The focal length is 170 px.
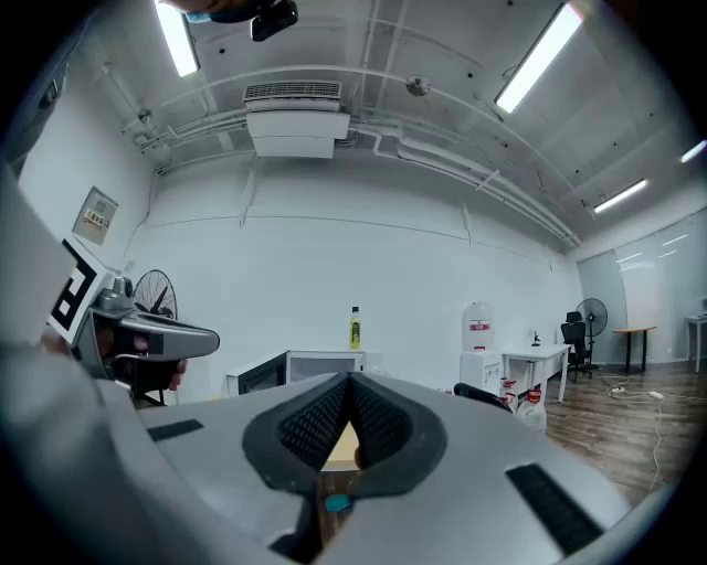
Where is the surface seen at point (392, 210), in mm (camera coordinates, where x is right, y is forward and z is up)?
(431, 1703, 846)

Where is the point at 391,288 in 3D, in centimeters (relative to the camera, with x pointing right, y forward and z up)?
(34.8, 149.1, -1.0)

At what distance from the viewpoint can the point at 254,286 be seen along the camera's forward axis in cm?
130.6

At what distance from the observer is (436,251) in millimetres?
1672

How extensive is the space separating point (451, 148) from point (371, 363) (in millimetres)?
2236

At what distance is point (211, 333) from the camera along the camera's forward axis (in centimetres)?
14.8

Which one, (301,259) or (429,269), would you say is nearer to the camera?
(301,259)

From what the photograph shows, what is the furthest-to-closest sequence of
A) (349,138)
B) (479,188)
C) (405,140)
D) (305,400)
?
(479,188) > (349,138) > (405,140) > (305,400)

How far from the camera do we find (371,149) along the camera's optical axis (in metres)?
1.779

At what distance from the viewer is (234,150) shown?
1.403 m

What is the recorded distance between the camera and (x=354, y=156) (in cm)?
183.5

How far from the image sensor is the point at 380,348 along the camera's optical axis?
53.53 inches

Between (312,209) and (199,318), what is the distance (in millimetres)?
1483

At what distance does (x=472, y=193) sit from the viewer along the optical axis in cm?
204.6

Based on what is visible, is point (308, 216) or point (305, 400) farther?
point (308, 216)

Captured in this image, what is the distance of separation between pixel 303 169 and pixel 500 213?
3.053 m

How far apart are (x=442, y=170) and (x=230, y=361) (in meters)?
2.833

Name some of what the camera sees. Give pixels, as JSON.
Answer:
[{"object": "microwave", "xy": [294, 370]}]
